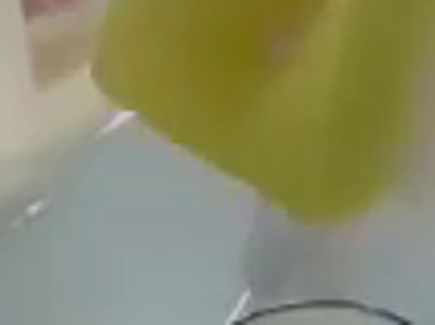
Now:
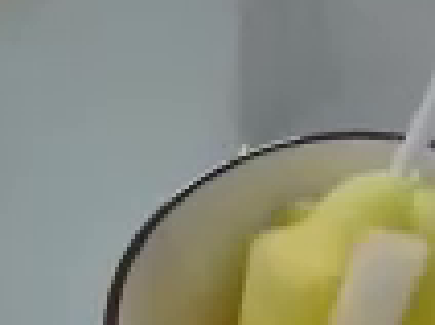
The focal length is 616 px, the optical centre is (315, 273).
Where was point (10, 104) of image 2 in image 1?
[88, 238]
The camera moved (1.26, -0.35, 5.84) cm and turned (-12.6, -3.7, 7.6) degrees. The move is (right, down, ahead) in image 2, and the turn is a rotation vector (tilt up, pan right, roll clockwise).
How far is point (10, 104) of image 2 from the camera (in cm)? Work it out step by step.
Same point in image 1: (88, 238)
Lens distortion: too large to triangulate
Depth by eye: about 16.4 cm
